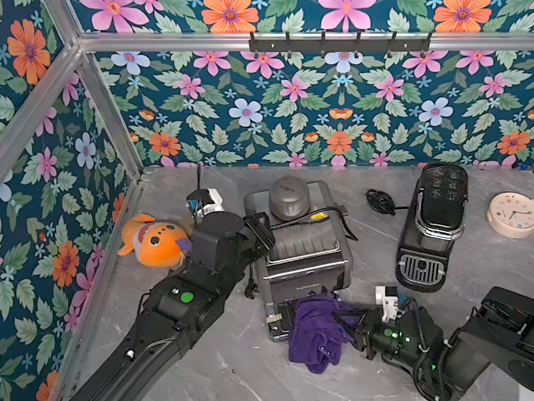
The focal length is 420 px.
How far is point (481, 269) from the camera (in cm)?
102.9
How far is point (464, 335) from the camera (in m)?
0.552
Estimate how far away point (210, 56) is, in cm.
99.5
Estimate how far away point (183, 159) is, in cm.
123.6
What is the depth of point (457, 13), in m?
0.917
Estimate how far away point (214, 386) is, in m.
0.848
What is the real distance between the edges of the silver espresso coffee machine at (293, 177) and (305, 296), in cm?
21.0
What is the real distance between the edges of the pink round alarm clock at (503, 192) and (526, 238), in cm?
13.4
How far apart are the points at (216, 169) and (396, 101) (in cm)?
54.5
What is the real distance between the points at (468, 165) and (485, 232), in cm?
25.7
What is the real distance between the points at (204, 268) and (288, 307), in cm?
38.7
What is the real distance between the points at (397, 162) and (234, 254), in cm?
78.4
